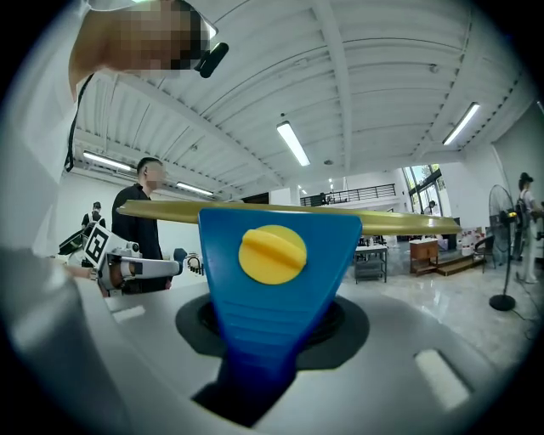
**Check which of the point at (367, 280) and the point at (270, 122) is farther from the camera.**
The point at (367, 280).

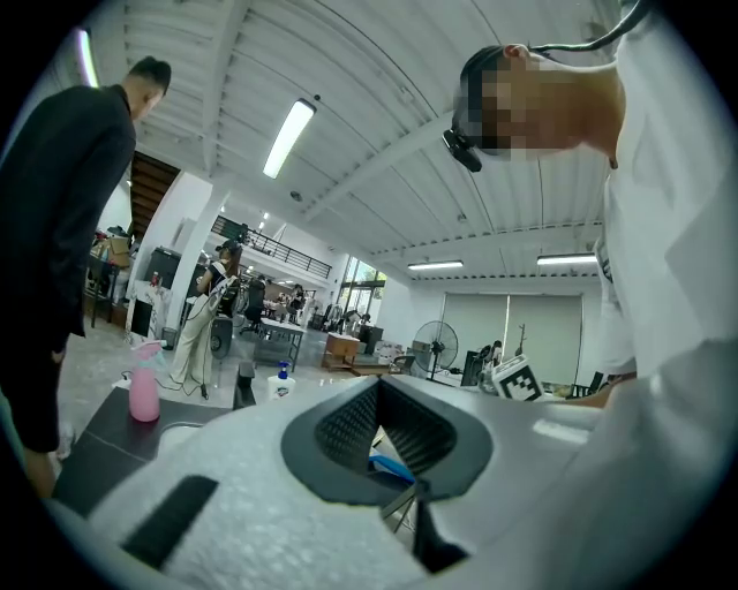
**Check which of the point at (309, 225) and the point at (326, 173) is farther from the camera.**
The point at (309, 225).

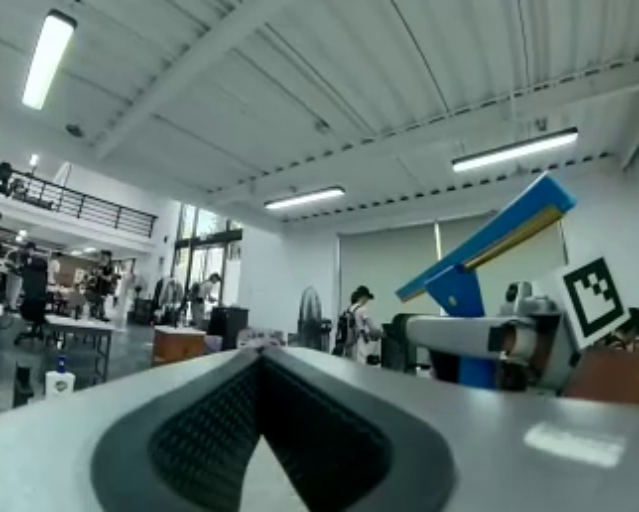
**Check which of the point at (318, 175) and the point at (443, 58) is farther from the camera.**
The point at (318, 175).

